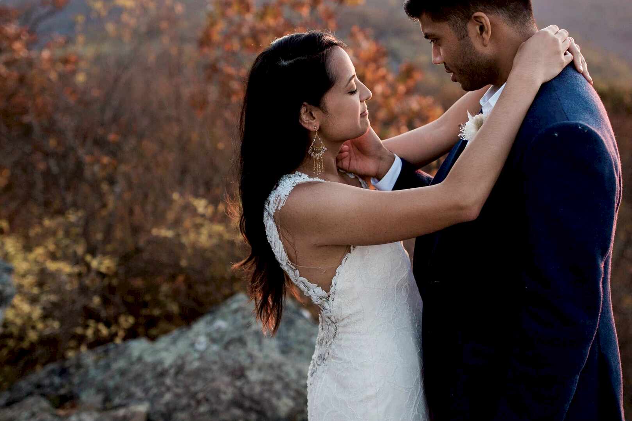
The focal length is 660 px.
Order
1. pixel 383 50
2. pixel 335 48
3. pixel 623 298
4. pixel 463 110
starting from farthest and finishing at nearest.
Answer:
pixel 623 298 → pixel 383 50 → pixel 463 110 → pixel 335 48

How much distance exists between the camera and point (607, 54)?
93.5 feet

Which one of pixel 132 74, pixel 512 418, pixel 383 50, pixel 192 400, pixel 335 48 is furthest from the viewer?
pixel 132 74

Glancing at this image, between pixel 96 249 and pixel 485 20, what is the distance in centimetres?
596

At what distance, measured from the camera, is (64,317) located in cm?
605

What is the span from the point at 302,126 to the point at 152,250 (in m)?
5.16

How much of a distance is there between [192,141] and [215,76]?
1.09 metres

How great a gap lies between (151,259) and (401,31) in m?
20.5

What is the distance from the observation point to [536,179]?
5.78 ft

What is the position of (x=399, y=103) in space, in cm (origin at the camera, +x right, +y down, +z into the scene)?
(94, -120, 738)

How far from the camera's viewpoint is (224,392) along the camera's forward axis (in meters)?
4.46

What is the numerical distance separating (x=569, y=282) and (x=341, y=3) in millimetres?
6001

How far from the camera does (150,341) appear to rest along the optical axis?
19.3 feet

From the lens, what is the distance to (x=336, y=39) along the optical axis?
2.33 metres

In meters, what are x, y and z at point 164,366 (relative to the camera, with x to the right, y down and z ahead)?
(-1.15, 1.17, 4.98)

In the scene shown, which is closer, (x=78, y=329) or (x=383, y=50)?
(x=78, y=329)

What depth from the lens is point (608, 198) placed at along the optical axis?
5.70ft

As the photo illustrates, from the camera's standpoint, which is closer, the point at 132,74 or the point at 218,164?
the point at 218,164

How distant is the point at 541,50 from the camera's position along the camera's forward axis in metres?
1.95

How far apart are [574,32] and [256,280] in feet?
110

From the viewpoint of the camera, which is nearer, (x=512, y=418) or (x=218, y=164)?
(x=512, y=418)

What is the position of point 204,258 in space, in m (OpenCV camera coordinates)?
(-1.15, 0.49, 6.78)

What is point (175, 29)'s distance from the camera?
475 inches
